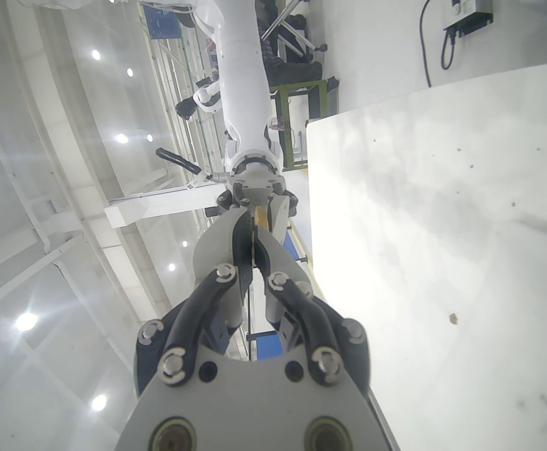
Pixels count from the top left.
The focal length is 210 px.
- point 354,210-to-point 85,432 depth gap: 77 in
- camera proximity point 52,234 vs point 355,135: Point 355,135
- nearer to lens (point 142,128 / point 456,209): Point 456,209
